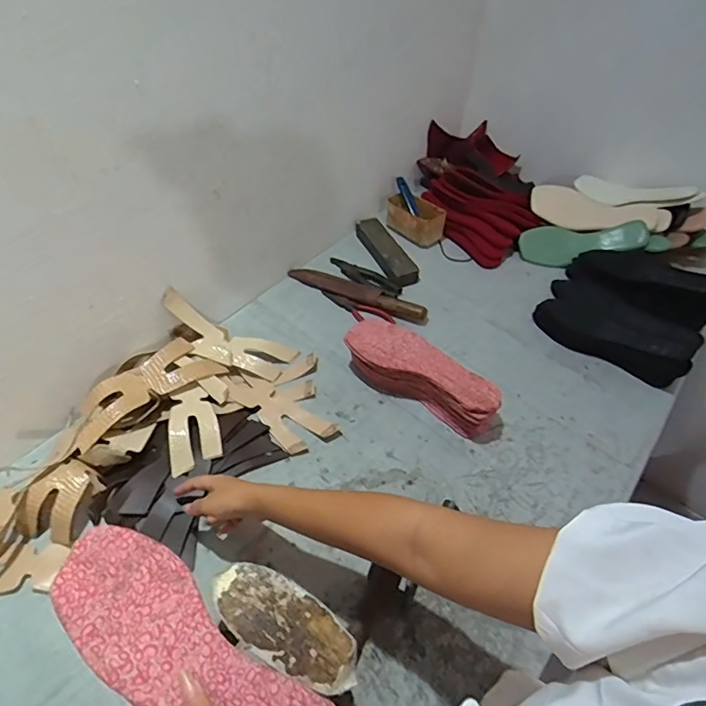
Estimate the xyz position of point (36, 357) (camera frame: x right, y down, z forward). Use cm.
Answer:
(-41.7, 0.6, 65.2)

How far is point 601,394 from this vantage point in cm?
82.0

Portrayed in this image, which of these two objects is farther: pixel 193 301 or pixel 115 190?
pixel 193 301

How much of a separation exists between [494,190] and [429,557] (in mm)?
873

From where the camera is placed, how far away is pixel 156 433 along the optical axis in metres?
0.714

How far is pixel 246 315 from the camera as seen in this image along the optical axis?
3.016 feet

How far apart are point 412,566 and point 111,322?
0.545 meters

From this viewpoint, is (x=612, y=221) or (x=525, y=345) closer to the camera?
(x=525, y=345)

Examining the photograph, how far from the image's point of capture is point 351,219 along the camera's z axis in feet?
3.548

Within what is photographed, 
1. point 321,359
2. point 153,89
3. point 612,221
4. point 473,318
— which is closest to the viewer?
point 153,89

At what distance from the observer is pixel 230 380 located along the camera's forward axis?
0.790 metres

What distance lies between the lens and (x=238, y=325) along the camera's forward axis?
0.903 meters

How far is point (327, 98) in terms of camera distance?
830 millimetres

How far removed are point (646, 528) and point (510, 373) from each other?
58.5 centimetres

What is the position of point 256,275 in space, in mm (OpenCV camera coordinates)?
(-181, -146, 931)

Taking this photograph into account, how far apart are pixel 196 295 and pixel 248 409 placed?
0.697 ft

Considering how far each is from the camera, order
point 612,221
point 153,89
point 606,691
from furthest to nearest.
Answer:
1. point 612,221
2. point 153,89
3. point 606,691

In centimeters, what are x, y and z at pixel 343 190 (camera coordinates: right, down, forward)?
(-2.0, -33.2, 101.7)

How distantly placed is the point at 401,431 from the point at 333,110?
1.832ft

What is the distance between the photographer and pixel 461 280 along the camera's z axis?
100.5cm

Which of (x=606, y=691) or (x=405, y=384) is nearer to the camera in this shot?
(x=606, y=691)

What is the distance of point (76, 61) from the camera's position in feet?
1.692

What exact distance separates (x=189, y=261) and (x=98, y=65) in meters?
0.293
